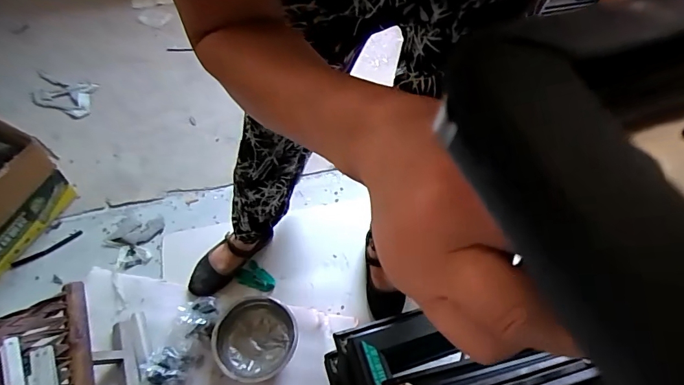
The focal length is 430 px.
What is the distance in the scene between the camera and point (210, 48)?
33.9cm

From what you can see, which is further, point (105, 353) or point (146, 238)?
point (146, 238)

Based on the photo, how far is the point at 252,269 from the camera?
1.11 meters

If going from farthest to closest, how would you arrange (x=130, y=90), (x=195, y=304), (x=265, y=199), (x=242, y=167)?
1. (x=130, y=90)
2. (x=195, y=304)
3. (x=265, y=199)
4. (x=242, y=167)

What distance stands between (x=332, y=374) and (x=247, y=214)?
0.38m

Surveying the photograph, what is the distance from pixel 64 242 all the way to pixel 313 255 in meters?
0.62

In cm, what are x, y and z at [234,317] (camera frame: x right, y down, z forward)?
(-25.3, 29.2, 100.7)

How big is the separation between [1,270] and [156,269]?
0.32 metres

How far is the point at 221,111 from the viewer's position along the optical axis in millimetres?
1367

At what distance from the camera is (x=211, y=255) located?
1.07 m

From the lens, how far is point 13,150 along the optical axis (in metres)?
1.01

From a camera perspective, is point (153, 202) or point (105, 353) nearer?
point (105, 353)

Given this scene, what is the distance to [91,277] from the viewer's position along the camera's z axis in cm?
98.5

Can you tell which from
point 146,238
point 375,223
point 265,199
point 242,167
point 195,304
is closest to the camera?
point 375,223

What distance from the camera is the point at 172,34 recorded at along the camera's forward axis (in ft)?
5.05

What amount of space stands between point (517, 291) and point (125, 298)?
1048 millimetres

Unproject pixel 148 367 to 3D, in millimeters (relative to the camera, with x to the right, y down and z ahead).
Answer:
(-409, 369, 907)

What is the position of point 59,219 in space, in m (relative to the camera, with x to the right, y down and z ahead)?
(-0.705, 0.067, 1.066)

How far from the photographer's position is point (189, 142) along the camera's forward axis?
1.28 m

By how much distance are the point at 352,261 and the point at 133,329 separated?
0.55 m

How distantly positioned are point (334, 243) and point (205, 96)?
2.158 ft

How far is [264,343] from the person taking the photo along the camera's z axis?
1.01 meters

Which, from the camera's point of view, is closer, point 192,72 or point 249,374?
point 249,374
